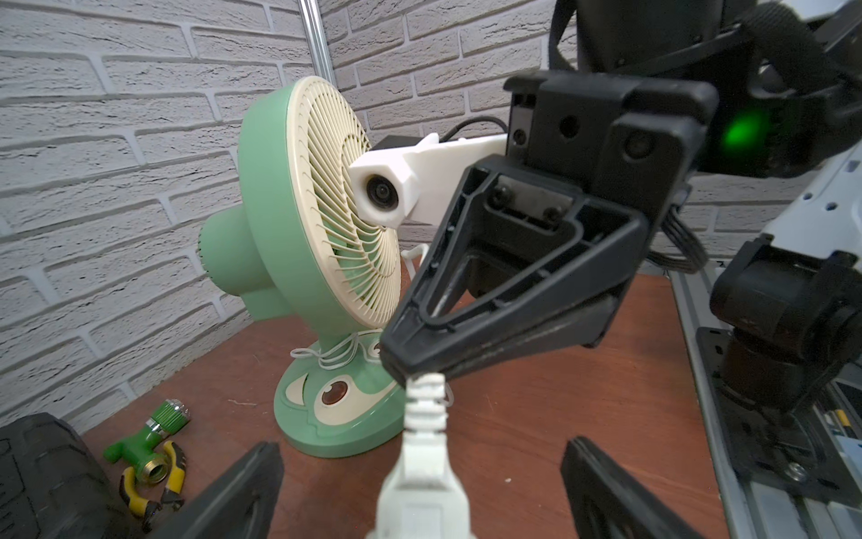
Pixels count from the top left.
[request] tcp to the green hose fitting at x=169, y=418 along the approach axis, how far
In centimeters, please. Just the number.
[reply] 19.8
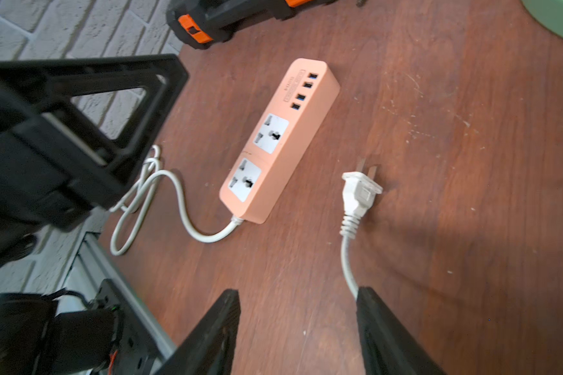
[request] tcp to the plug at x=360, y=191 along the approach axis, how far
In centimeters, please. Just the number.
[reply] 7.2
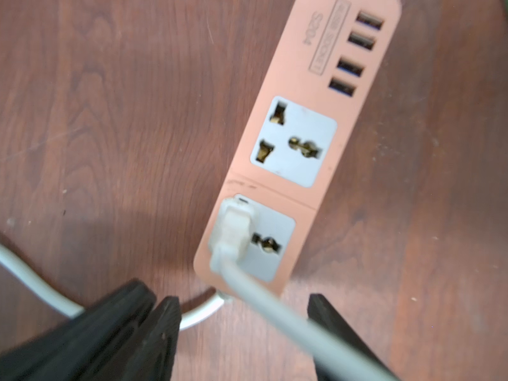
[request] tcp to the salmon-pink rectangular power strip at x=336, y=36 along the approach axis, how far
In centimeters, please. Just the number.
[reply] 5.5
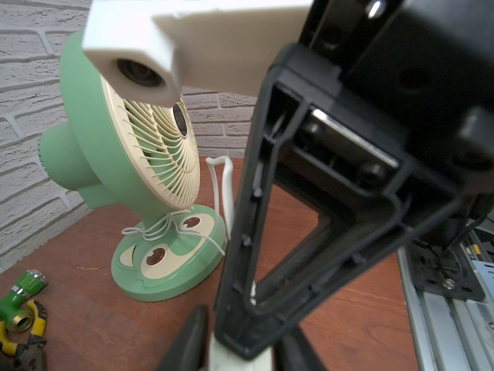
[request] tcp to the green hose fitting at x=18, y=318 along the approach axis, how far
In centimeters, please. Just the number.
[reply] 12.6
